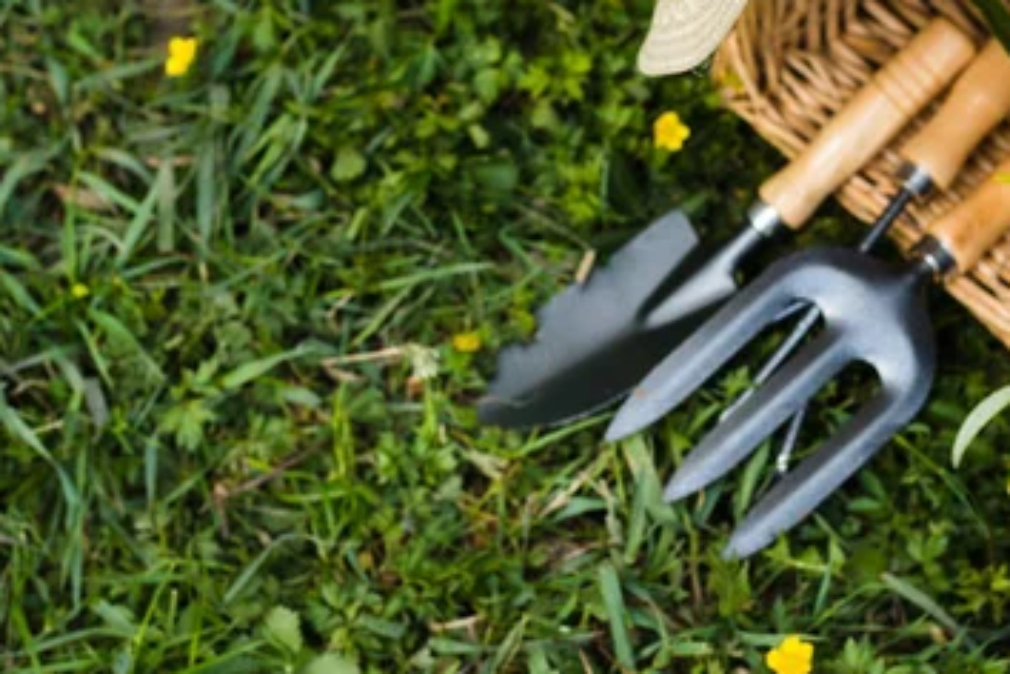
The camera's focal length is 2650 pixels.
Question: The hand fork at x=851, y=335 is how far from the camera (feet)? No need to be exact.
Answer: 4ft.

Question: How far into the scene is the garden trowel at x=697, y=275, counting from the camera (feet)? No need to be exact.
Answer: 4ft.

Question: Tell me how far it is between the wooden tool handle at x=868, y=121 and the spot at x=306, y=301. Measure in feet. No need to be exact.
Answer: 1ft.

